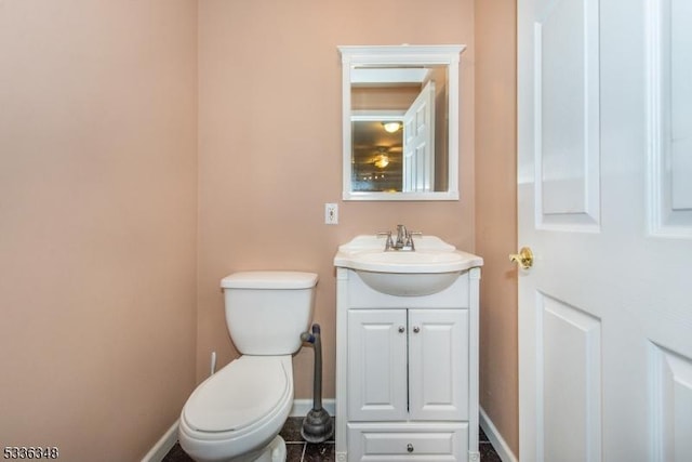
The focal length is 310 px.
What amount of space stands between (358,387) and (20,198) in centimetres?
126

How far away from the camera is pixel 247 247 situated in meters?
1.69

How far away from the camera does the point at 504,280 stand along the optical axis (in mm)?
1350

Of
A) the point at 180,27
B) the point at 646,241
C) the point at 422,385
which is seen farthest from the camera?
the point at 180,27

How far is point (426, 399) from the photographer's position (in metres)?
1.27

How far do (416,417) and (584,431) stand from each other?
752 millimetres

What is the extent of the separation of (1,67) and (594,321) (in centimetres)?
147

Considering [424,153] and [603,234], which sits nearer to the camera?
[603,234]

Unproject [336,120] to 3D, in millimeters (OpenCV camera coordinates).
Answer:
(-50, -600, 1673)

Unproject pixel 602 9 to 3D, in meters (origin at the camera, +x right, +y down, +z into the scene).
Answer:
(0.49, -0.42, 0.58)

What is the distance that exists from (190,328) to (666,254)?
1830 mm

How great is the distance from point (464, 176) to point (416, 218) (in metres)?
0.34

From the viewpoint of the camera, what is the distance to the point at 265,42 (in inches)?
65.6

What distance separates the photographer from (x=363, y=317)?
1.29 meters

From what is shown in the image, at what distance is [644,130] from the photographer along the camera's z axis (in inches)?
19.4

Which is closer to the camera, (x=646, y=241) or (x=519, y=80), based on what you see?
(x=646, y=241)

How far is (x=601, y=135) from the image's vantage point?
0.58 meters

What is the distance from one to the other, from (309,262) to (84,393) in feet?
3.30

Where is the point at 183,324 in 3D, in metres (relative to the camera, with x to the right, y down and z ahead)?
(-0.83, 0.47, 1.57)

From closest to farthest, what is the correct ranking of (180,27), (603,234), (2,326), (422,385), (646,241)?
(646,241) → (603,234) → (2,326) → (422,385) → (180,27)

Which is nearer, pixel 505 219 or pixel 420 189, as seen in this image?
pixel 505 219

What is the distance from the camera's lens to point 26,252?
817mm

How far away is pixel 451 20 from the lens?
165 cm
